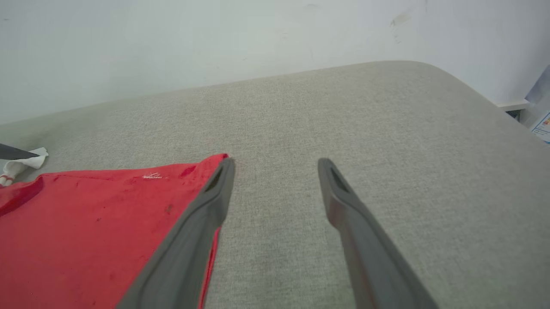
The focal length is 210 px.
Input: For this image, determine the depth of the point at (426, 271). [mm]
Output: 136
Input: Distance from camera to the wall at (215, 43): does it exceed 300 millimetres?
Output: Yes.
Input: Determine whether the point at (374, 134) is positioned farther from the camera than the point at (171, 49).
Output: No.
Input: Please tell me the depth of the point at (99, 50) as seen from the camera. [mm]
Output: 470
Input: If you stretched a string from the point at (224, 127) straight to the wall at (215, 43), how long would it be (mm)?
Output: 316
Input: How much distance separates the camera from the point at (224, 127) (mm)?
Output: 261
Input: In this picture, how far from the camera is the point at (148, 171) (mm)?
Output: 217
